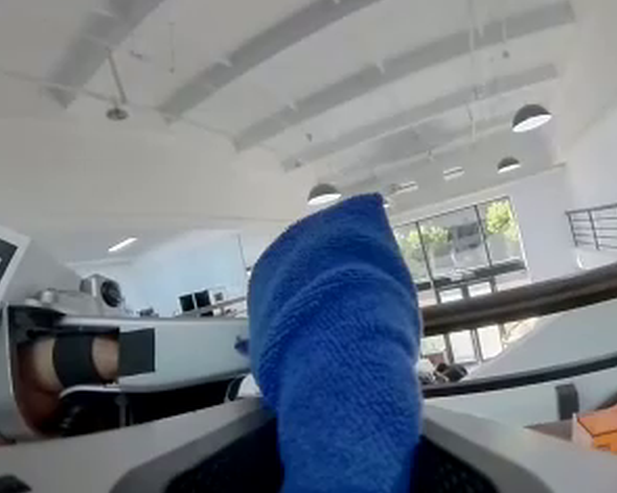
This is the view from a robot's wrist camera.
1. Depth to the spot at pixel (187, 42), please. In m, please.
2.970
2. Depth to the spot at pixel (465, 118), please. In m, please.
5.418
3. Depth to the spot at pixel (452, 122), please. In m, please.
5.536
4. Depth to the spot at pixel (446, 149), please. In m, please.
6.575
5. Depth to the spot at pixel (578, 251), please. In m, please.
5.561
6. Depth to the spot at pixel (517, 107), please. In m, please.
5.061
